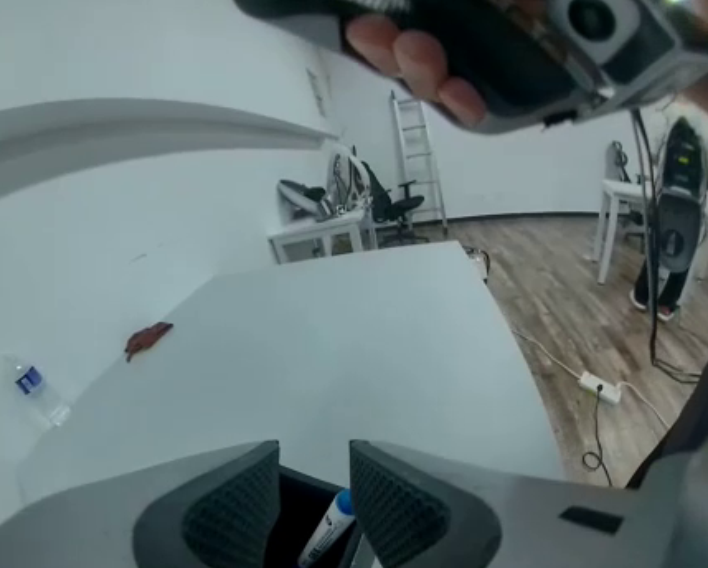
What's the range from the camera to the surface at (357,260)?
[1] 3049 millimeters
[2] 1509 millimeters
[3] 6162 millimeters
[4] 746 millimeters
4
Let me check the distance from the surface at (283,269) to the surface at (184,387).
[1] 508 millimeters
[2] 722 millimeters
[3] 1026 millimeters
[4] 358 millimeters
1
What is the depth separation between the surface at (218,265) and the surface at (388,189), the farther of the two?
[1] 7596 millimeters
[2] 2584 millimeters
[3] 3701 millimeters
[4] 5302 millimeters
2
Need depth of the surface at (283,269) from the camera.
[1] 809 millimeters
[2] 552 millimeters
1
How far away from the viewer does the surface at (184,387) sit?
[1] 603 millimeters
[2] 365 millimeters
2
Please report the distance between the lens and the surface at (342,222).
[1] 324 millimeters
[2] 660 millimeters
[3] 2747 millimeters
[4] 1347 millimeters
4
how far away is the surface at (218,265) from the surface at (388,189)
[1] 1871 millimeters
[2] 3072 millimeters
2
